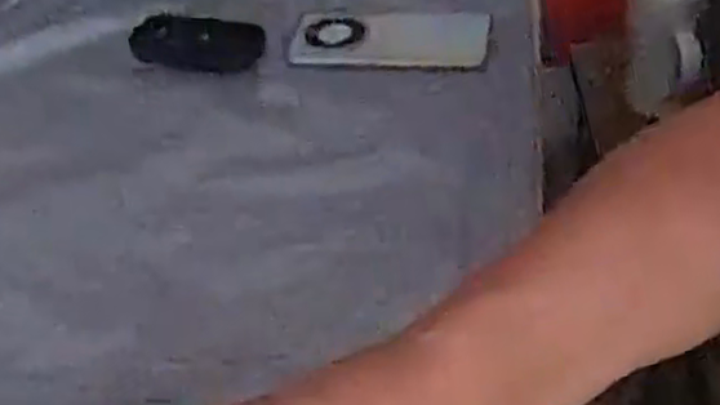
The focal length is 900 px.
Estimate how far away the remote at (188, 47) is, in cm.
75.2
